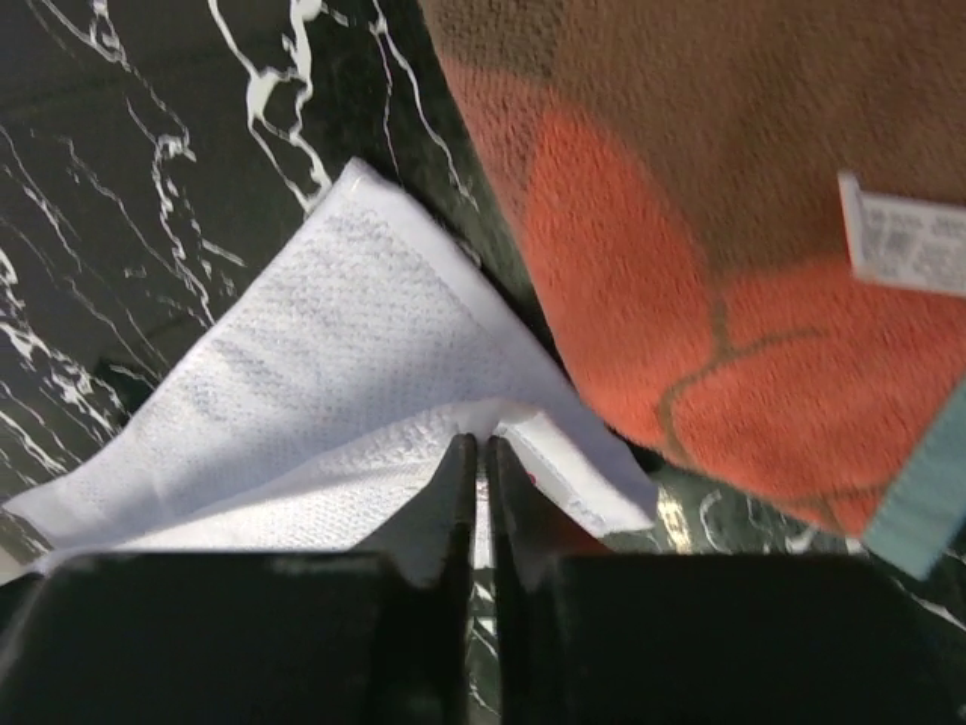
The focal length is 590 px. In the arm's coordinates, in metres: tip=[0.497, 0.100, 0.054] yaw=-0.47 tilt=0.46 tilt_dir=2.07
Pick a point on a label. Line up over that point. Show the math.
Label: pixel (907, 242)
Spot straight below the gripper: (529, 367)
Error right in the image ≈ 0.076 m
Error up in the image ≈ 0.060 m
Image right, in the arm's axes = (cos(yaw), sin(yaw)) = (cos(-0.47), sin(-0.47)) = (0.892, -0.453)
Image up, in the arm's axes = (-sin(yaw), cos(yaw)) = (0.453, 0.892)
Move = error right × image right + error up × image up = 0.076 × (0.892, -0.453) + 0.060 × (0.453, 0.892) = (0.095, 0.019) m
Goal = tip + move = (0.497, 0.100) + (0.095, 0.019) = (0.592, 0.119) m
Distance to move = √(0.095² + 0.019²) = 0.097 m
Lined up already (within 0.02 m)? 0.097 ≥ 0.02, so no
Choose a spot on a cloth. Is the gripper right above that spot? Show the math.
Cloth: pixel (317, 407)
Spot straight below the gripper: (529, 367)
Error right in the image ≈ -0.084 m
Error up in the image ≈ -0.039 m
Image right, in the arm's axes = (cos(yaw), sin(yaw)) = (cos(-0.47), sin(-0.47)) = (0.892, -0.453)
Image up, in the arm's axes = (-sin(yaw), cos(yaw)) = (0.453, 0.892)
Move = error right × image right + error up × image up = -0.084 × (0.892, -0.453) + (-0.039) × (0.453, 0.892) = (-0.093, 0.003) m
Goal = tip + move = (0.497, 0.100) + (-0.093, 0.003) = (0.404, 0.103) m
Distance to move = √((-0.093)² + 0.003²) = 0.093 m
Lined up (within 0.02 m)? 0.093 ≥ 0.02, so no
